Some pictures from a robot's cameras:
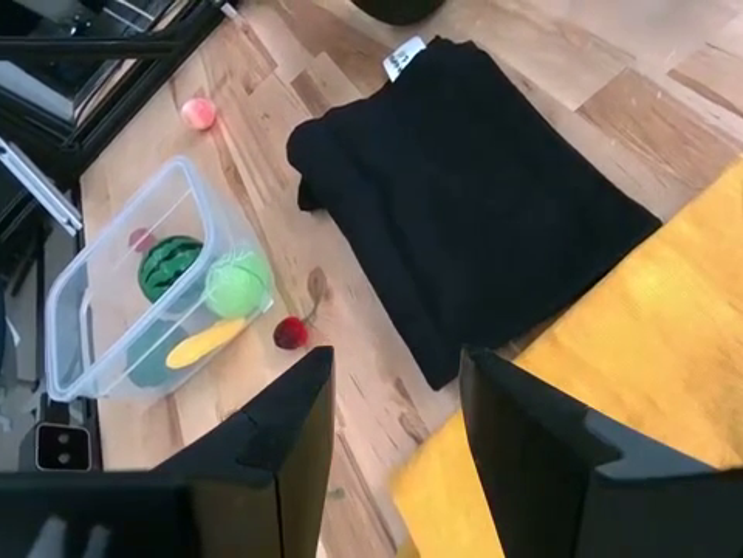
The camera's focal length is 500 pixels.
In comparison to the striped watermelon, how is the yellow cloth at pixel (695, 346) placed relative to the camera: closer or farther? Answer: closer
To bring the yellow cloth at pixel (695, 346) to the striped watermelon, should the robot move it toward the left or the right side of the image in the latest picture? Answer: left
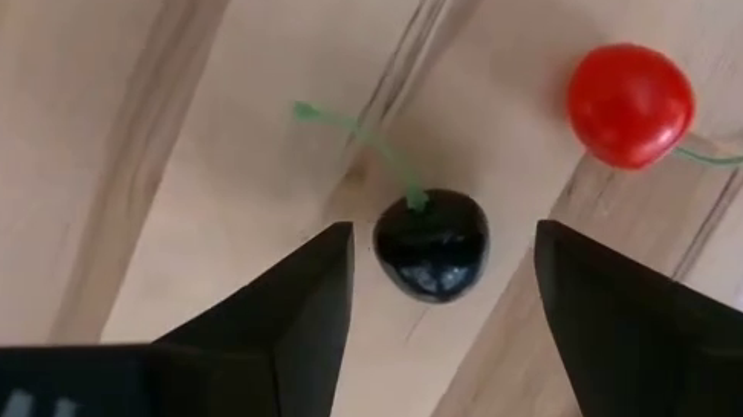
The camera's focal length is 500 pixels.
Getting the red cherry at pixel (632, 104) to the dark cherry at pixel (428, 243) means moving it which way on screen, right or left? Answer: left
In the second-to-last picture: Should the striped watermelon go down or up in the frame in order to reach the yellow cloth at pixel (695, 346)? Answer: down
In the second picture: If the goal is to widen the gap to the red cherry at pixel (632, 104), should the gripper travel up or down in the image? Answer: down
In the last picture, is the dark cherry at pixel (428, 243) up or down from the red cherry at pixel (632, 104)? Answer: down
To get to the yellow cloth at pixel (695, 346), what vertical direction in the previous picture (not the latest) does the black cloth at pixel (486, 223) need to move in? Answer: down
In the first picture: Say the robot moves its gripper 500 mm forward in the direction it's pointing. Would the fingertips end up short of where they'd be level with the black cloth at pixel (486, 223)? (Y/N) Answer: N
